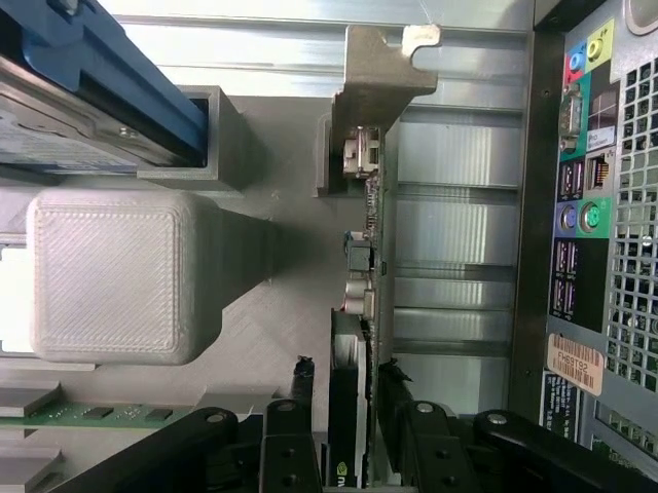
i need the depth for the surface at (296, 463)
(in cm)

7.7cm.

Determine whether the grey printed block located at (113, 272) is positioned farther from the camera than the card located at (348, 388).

No.

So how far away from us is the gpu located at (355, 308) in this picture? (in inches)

5.4in.

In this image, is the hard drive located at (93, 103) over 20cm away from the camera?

No.

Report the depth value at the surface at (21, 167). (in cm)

17.9cm.

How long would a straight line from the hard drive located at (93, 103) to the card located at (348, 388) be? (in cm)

10.6cm.

